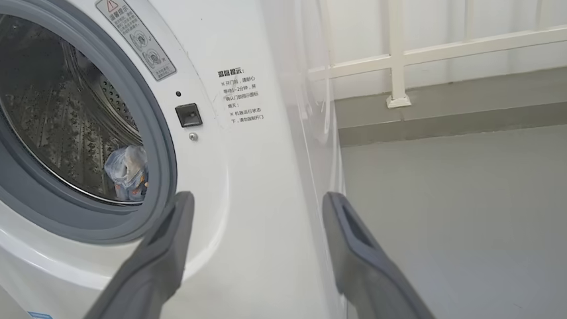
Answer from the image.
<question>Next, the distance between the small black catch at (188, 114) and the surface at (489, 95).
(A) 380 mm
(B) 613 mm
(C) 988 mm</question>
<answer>C</answer>
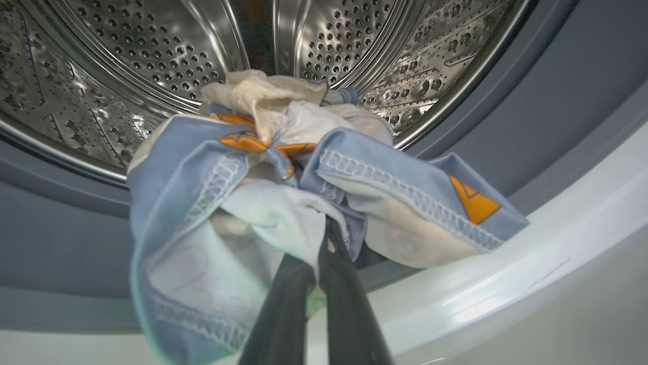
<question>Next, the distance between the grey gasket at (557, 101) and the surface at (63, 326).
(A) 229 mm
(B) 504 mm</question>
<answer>A</answer>
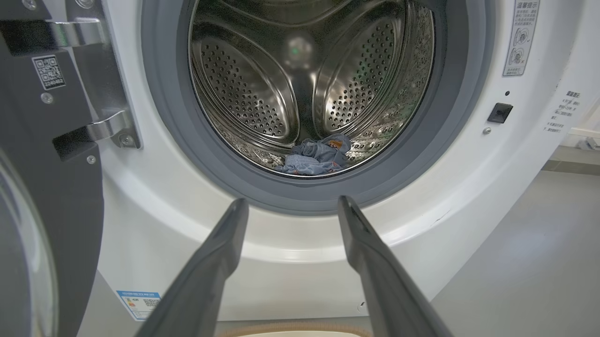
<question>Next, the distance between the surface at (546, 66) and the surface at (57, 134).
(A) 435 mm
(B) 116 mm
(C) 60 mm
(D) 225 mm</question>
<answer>A</answer>
